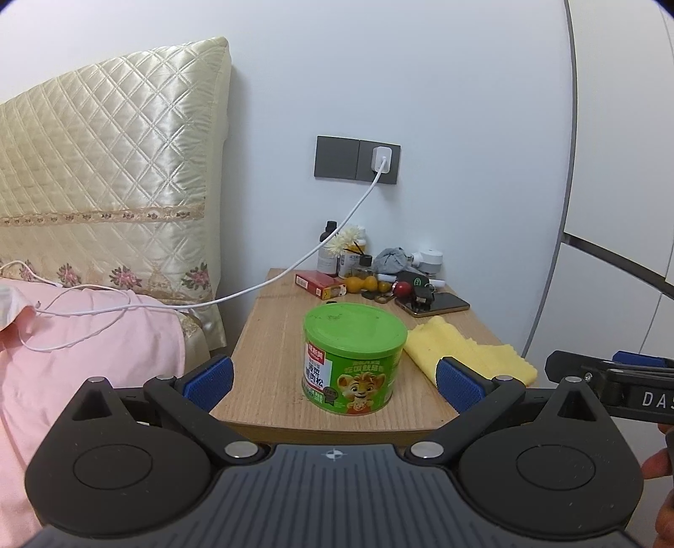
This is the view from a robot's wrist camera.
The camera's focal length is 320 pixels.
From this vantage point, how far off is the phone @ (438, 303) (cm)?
About 55.1 cm.
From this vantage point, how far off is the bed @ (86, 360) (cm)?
About 30.7 cm.
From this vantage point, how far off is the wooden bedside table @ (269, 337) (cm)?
About 40.6 cm.
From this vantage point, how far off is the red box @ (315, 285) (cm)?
About 54.6 cm.
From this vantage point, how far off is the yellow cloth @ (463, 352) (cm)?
About 36.1 cm.
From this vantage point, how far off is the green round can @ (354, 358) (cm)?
About 26.2 cm.
